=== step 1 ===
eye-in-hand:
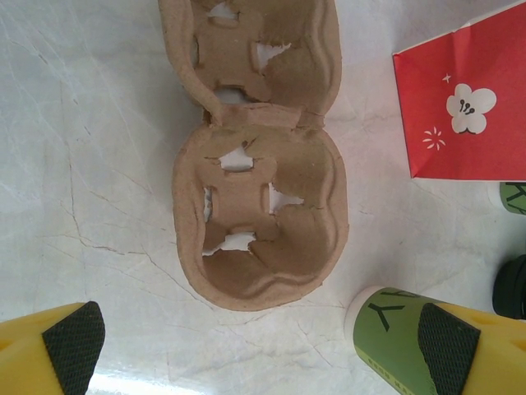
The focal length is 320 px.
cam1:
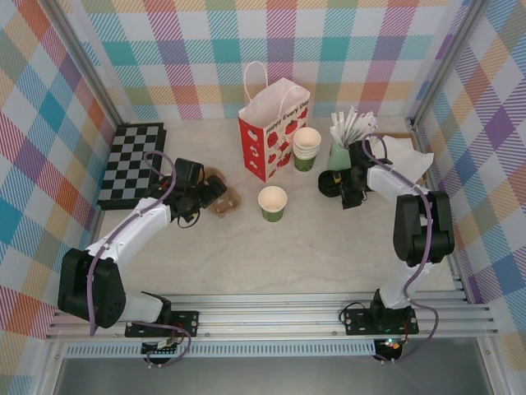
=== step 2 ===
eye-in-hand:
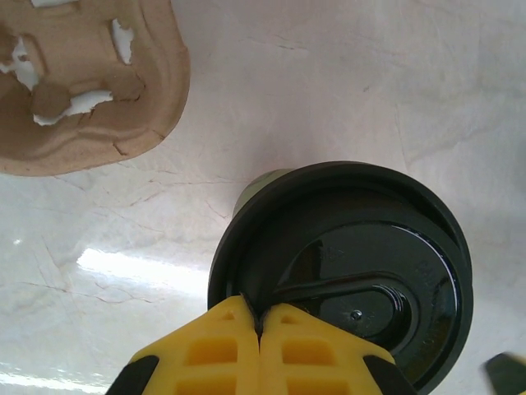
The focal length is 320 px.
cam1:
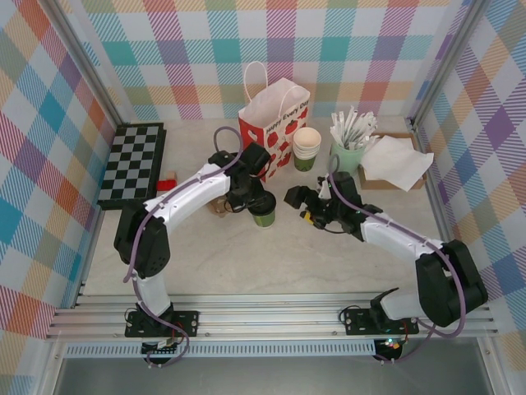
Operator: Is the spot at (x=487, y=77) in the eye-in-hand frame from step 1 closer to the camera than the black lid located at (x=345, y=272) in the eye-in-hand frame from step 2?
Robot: no
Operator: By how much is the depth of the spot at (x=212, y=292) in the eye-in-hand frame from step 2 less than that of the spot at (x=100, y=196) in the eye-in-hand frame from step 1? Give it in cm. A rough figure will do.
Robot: 8 cm
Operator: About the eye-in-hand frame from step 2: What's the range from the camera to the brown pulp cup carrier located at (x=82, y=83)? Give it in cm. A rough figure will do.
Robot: 17 cm
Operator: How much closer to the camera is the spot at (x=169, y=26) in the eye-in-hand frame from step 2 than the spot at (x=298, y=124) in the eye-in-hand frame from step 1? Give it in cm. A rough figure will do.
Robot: 5 cm
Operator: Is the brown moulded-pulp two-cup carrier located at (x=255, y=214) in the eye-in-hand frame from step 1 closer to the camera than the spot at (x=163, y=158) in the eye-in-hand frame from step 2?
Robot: no
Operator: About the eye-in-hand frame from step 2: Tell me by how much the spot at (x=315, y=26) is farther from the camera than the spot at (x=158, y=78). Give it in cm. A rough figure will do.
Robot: 4 cm
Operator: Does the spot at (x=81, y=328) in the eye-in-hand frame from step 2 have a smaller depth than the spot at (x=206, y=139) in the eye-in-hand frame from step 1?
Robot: no
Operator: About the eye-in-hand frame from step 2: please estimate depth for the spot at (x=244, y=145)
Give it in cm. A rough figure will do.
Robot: 20 cm
